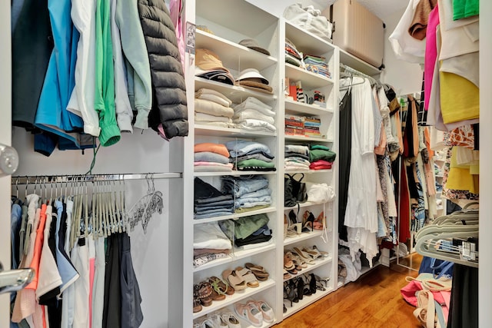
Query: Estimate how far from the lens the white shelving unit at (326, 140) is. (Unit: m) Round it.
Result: 2.23 meters
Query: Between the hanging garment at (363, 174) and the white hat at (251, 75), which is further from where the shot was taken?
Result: The hanging garment
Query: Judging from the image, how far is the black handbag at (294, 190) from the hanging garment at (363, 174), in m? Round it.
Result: 0.56 meters
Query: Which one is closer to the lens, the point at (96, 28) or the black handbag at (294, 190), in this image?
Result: The point at (96, 28)
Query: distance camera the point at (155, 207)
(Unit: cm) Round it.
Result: 146 centimeters
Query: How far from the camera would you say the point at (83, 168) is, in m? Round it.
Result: 1.42 meters
